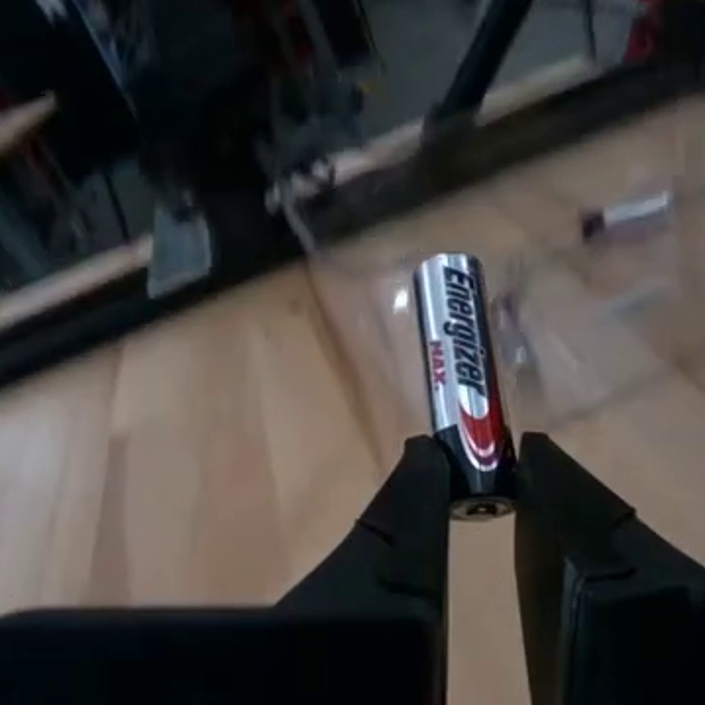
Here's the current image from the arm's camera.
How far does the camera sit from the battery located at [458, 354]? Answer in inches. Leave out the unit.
4.3
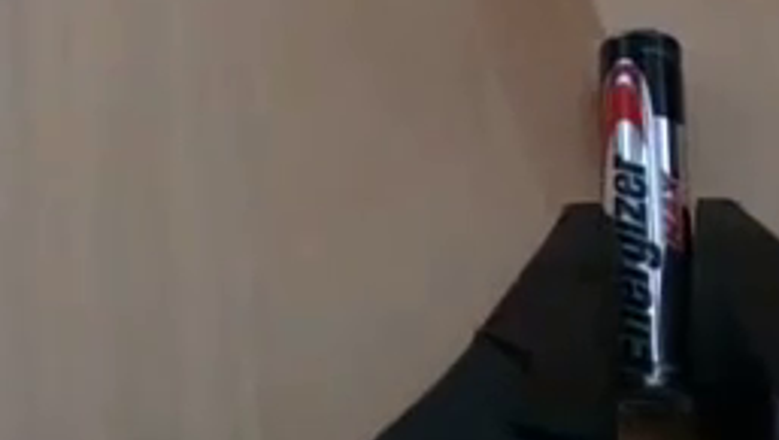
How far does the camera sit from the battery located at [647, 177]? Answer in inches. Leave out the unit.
4.1
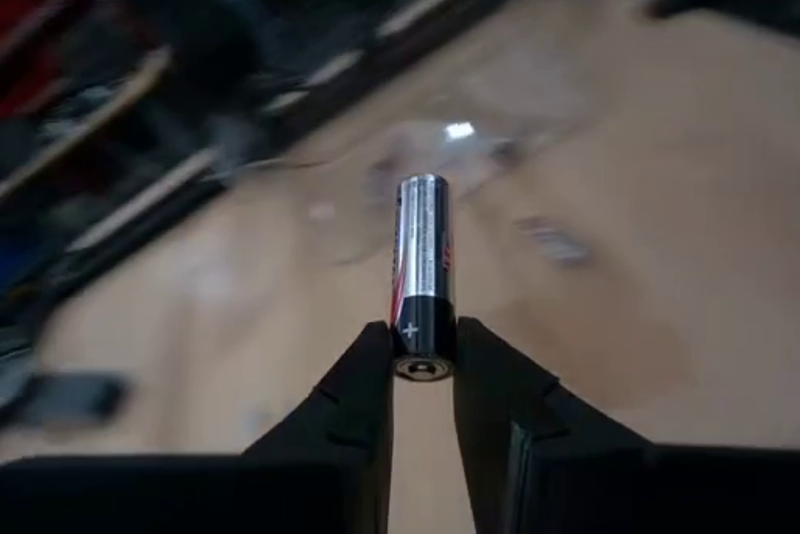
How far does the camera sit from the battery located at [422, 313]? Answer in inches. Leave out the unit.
4.0
